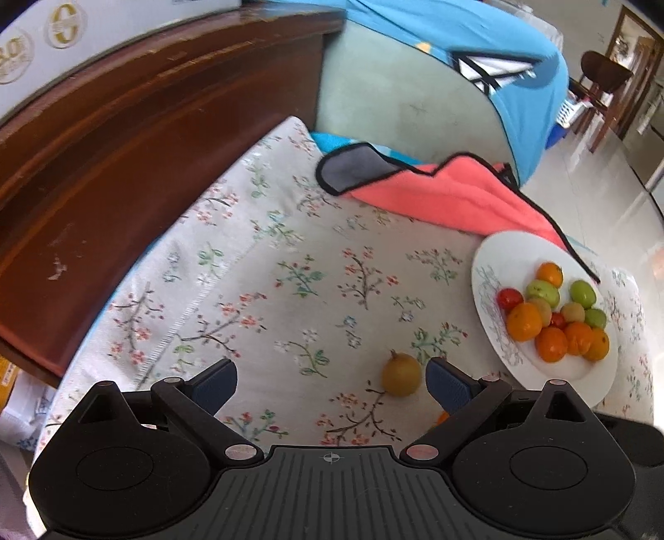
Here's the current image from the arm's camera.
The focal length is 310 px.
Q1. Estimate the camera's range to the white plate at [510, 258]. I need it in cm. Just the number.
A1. 28.6

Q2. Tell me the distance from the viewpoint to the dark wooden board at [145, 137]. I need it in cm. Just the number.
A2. 16.3

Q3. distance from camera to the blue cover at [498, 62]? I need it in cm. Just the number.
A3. 24.7

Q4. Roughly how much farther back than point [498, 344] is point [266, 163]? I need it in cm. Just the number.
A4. 6.6

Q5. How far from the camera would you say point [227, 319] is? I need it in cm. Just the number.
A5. 22.3

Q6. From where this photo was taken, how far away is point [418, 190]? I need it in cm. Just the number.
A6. 29.1

